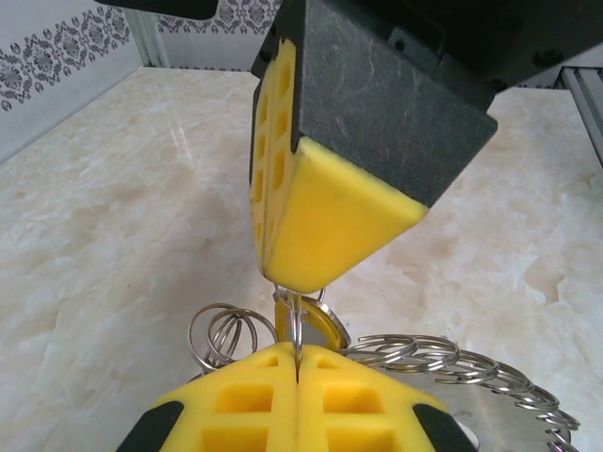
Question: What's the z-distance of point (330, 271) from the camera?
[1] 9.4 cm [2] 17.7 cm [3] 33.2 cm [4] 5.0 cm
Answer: [1]

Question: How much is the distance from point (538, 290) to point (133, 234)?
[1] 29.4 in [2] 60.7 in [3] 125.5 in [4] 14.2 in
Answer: [4]

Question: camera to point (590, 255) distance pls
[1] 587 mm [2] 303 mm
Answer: [2]

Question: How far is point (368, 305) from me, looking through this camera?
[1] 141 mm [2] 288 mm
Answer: [2]

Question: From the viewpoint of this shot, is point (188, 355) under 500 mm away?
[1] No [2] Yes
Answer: [2]

